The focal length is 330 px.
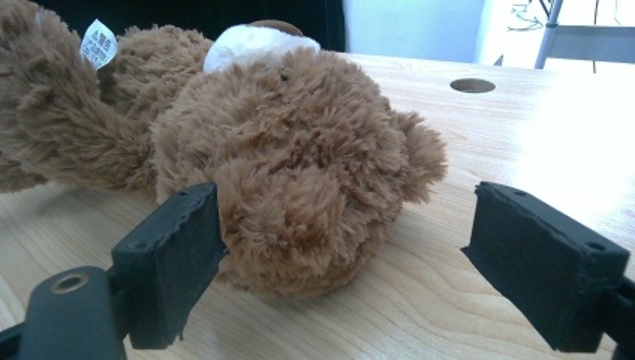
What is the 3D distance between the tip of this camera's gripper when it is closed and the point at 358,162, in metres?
0.02

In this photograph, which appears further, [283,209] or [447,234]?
[447,234]

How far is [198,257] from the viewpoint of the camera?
0.08m

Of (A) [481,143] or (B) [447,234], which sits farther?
(A) [481,143]

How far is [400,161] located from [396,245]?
68 millimetres

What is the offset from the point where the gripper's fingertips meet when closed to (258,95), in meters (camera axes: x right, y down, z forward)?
(-0.032, -0.042, 0.015)

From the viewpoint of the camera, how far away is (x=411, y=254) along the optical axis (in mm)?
189

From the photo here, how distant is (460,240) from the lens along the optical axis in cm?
19.4

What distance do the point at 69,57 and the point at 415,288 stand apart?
19.8cm

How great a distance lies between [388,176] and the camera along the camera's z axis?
0.14 m

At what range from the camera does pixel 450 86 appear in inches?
15.64

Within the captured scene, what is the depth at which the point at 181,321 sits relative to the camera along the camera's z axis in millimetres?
69

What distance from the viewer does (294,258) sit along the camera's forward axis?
10.3 centimetres

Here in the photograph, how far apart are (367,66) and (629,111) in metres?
0.30

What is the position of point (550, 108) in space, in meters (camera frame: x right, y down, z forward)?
(0.234, -0.072, 0.322)

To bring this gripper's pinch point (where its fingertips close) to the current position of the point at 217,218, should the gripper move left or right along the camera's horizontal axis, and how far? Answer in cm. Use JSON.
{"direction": "left", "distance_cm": 3.6}

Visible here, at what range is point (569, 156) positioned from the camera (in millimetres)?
253

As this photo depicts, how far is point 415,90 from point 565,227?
1.152ft

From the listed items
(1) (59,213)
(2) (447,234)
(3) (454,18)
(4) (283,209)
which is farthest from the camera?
(3) (454,18)

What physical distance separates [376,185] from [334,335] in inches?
2.97

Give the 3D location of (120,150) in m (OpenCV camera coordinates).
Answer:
(-0.097, -0.015, 0.160)

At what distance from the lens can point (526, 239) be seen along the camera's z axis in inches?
2.96

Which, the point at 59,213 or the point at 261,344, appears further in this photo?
the point at 59,213

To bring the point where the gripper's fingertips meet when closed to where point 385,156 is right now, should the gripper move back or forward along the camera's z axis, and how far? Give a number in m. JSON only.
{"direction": "forward", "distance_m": 0.027}

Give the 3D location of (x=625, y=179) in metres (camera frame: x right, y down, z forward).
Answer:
(0.215, -0.001, 0.225)

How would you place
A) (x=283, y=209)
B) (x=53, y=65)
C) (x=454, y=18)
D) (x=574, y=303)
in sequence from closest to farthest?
(x=574, y=303), (x=283, y=209), (x=53, y=65), (x=454, y=18)

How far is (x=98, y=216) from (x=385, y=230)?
221mm
